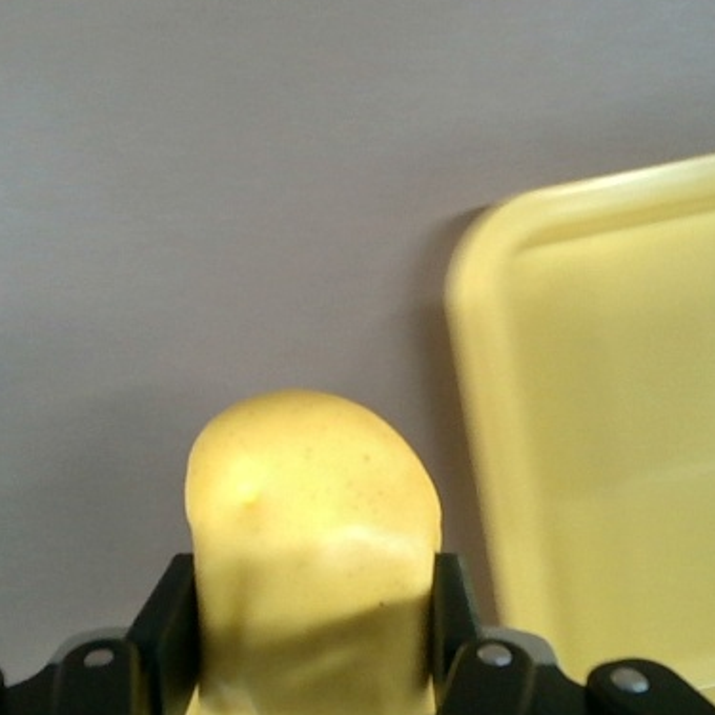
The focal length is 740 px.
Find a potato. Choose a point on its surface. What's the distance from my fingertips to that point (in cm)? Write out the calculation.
Where the fingertips would meet: at (317, 624), depth ≈ 16.4 cm
Potato: at (315, 567), depth ≈ 13.4 cm
Ahead = object depth - fingertip depth = 13.4 - 16.4 = -3.0 cm
Right of the fingertips ≈ 0.1 cm
Down from the fingertips ≈ -2.2 cm
Straight-line distance = √(ahead² + right² + down²) = √((-3.0)² + 0.1² + (-2.2)²) = 3.7 cm
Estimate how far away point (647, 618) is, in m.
0.33
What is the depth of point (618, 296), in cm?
29.8
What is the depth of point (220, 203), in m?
0.28
